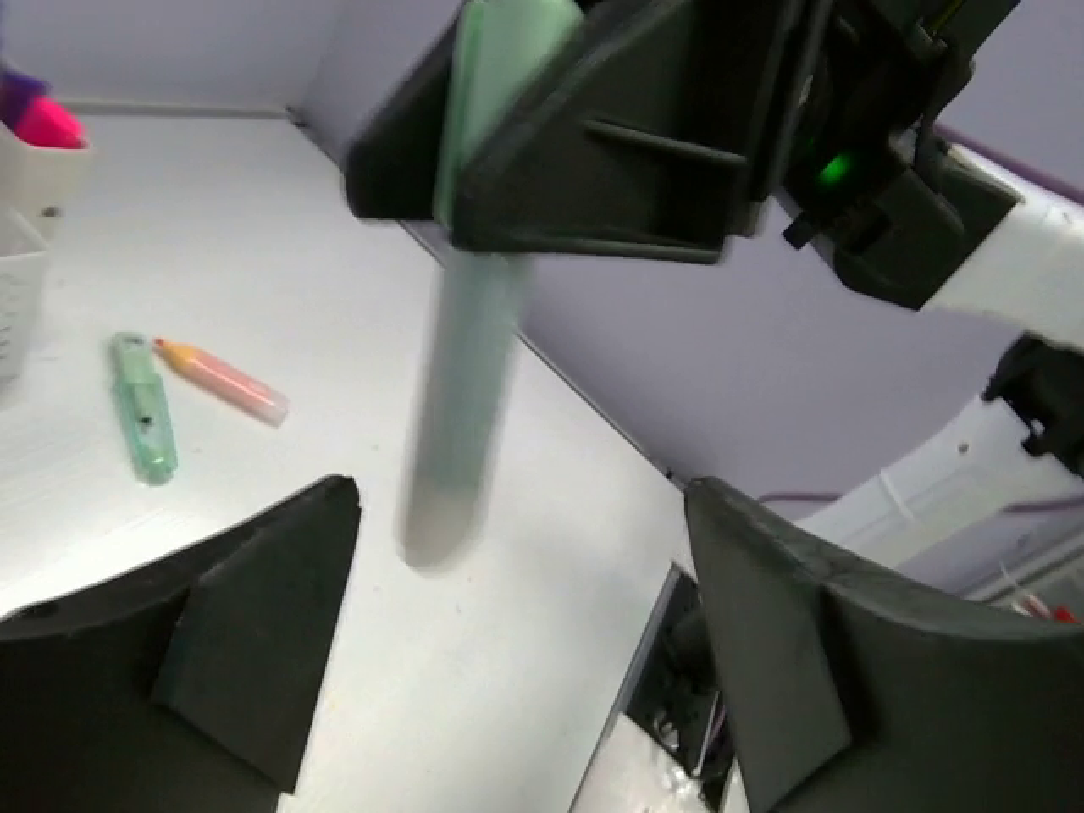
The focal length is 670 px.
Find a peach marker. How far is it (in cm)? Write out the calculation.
Pixel: (193, 363)
Edge pixels: (155, 343), (285, 414)
Apparent size = sqrt((285 - 155)**2 + (414 - 343)**2) = 148 px
Real size ~ 10.4 cm
Distance = focal length * real size / apparent size = 670 * 10.4 / 148 = 47.1 cm
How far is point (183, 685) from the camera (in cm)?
8.1
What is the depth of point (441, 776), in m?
0.404
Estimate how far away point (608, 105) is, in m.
0.124
